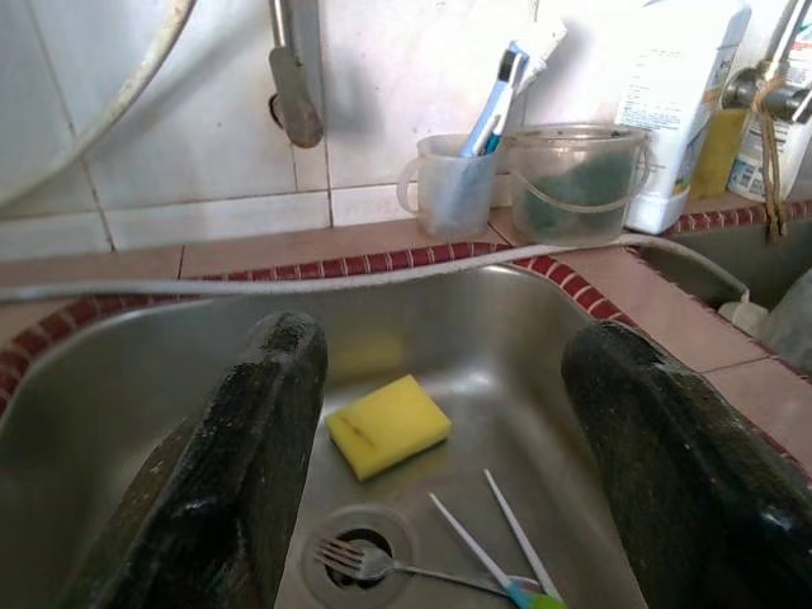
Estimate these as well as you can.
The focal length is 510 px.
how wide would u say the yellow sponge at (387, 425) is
3.8 in
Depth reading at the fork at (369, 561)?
15.1 in
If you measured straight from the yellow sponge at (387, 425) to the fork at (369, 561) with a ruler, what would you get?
4.4 in
